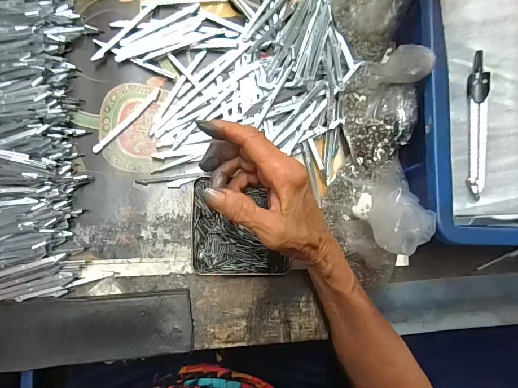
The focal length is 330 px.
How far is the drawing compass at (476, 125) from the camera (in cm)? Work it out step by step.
Edges: (479, 50), (477, 201)
Physical span ≈ 12.1 cm
Apparent span = sqrt((479 - 477)^2 + (201 - 50)^2) = 151 px
Distance from the camera = focal length * physical span / apparent span = 330 * 12.1 / 151 = 26.4 cm
